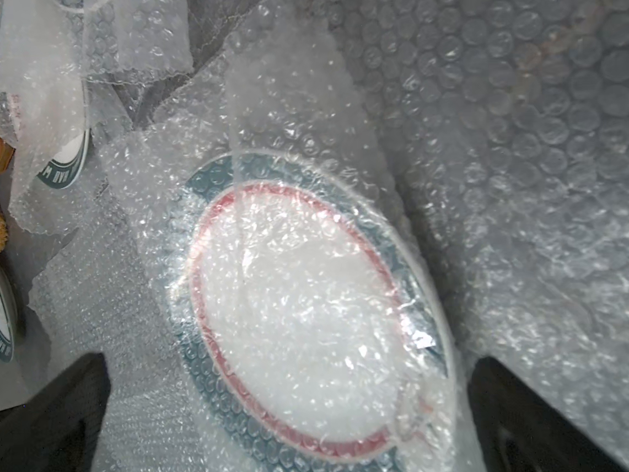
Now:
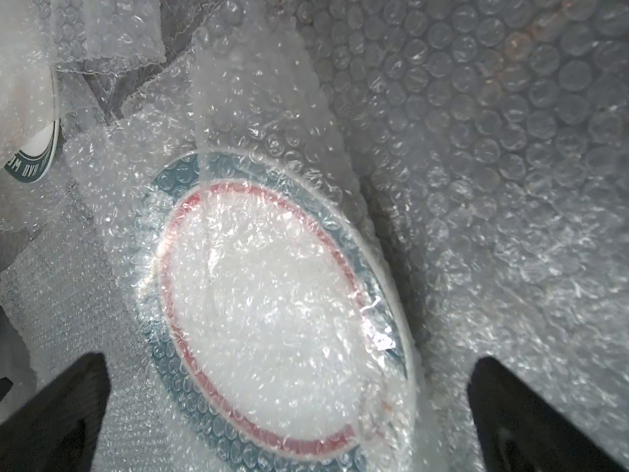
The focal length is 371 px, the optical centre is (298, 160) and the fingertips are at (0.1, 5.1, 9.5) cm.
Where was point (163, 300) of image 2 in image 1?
[195, 301]
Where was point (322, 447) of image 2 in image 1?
[360, 447]
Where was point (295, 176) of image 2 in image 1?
[331, 174]
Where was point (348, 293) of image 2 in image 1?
[385, 290]
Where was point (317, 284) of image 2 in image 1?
[353, 282]
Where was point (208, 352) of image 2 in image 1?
[241, 352]
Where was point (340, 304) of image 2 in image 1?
[378, 302]
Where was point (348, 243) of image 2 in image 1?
[385, 241]
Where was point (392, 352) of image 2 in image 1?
[432, 350]
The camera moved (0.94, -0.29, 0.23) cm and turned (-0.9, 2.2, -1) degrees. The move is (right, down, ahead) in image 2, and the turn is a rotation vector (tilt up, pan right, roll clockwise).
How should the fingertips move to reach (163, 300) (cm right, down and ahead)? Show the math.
In image 1: (195, 301)
Lens distortion: small
Corrected for the turn = (195, 301) rotated by (0.9, -2.2, 1) degrees = (178, 294)
Parallax in x = 178 - 163 = 15 px
Pixels from centre = 178 - 298 = -120 px
Depth = (focal length * move right - pixels from centre * move ahead) / parallax = (371 * 0.94 - (-120) * 0.23) / 15 = (348.74 - (-27.6)) / 15 = 376.34 / 15 = 25.1 cm
Right of the camera ≈ -9.1 cm
Down from the camera ≈ 8.8 cm
Offset = (right, down, depth) - fingertips = (-9.1, 8.8, 25.1) - (0.1, 5.1, 9.5) = (-9.2, 3.7, 15.6) cm
Between the fingers? no
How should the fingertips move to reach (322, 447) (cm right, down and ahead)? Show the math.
In image 1: (360, 447)
Lens distortion: small
Corrected for the turn = (360, 447) rotated by (0.9, -2.2, 1) degrees = (340, 437)
Parallax in x = 340 - 322 = 18 px
Pixels from centre = 340 - 298 = 42 px
Depth = (focal length * move right - pixels from centre * move ahead) / parallax = (371 * 0.94 - 42 * 0.23) / 18 = (348.74 - 9.66) / 18 = 339.08 / 18 = 18.8 cm
Right of the camera ≈ 1.2 cm
Down from the camera ≈ 13.6 cm
Offset = (right, down, depth) - fingertips = (1.2, 13.6, 18.8) - (0.1, 5.1, 9.5) = (1.1, 8.5, 9.3) cm
Between the fingers? no
